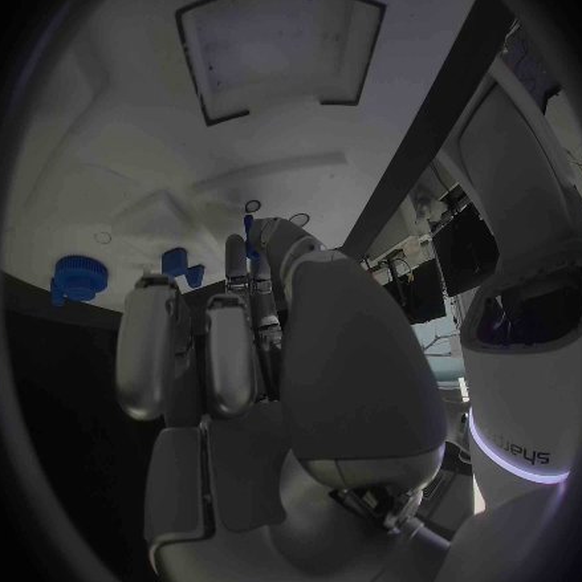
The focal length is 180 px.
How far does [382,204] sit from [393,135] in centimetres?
9.6

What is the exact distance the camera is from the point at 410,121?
88 millimetres

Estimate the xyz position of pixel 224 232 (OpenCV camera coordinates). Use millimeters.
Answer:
(-58, -41, 148)

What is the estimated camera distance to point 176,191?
9.7 centimetres

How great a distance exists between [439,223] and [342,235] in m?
1.16

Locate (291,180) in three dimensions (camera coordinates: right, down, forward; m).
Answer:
(0.000, -0.062, 0.117)

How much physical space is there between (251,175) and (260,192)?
0.02 metres

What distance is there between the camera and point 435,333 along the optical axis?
230.1 centimetres

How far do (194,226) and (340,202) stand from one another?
134mm

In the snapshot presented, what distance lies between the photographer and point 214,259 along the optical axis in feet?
0.59

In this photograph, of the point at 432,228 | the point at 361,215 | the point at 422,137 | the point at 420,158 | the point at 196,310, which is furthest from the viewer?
the point at 432,228

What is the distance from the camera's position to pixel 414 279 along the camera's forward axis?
1116 millimetres

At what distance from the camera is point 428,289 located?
1.01 m

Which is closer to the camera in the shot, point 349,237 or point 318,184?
point 318,184

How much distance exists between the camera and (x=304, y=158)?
10.6 cm

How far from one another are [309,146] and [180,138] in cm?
7.6

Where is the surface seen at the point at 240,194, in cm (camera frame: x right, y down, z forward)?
(-3.5, -5.4, 11.4)

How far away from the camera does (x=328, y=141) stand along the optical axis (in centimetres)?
9.9

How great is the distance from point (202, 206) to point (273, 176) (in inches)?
2.06

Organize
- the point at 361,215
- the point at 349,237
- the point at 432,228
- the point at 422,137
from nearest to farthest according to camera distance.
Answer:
the point at 422,137 → the point at 361,215 → the point at 349,237 → the point at 432,228

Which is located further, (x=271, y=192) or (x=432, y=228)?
(x=432, y=228)

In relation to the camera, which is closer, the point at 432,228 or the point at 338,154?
the point at 338,154

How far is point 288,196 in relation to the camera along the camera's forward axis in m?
0.13
